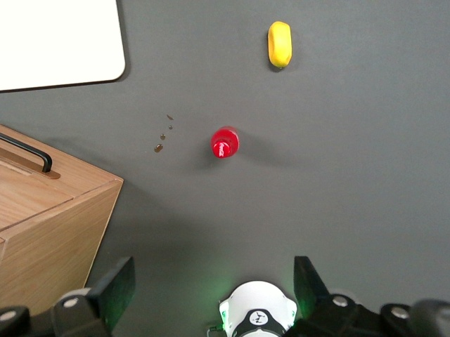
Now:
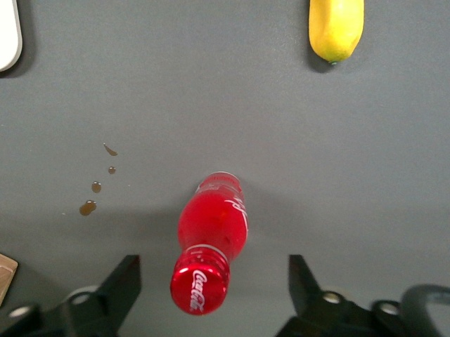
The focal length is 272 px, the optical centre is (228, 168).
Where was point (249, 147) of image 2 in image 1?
[241, 112]
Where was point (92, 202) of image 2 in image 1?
[160, 145]
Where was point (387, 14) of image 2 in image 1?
[308, 41]
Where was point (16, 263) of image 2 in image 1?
[122, 179]
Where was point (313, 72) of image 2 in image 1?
[271, 72]
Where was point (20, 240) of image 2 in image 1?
[123, 166]
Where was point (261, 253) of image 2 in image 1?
[249, 168]
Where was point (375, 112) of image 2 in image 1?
[304, 91]
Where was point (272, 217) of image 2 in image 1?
[254, 149]
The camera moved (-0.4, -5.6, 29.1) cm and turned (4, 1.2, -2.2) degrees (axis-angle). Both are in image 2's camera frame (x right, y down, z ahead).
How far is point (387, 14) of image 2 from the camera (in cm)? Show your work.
Same point in image 1: (308, 41)
Lens distortion: small
Without the rotation = (308, 41) rotated by (-4, -1.2, 2.2) degrees = (304, 67)
Shift in x = 304 - 387 = -83 px
Pixels from centre = 304 - 228 = 76 px
Depth = (focal length * move right - pixels from centre * move ahead) / shift = (272 * (-0.4) - 76 * 29.1) / (-83) = (-108.8 - 2211.6) / (-83) = -2320.4 / (-83) = 28.0 cm
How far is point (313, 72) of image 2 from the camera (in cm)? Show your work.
Same point in image 1: (271, 72)
Lens distortion: small
Without the rotation = (271, 72) rotated by (-4, -1.2, 2.2) degrees = (268, 95)
Shift in x = 268 - 313 = -45 px
Pixels from centre = 268 - 228 = 40 px
Depth = (focal length * move right - pixels from centre * move ahead) / shift = (272 * (-0.4) - 40 * 29.1) / (-45) = (-108.8 - 1164) / (-45) = -1272.8 / (-45) = 28.3 cm
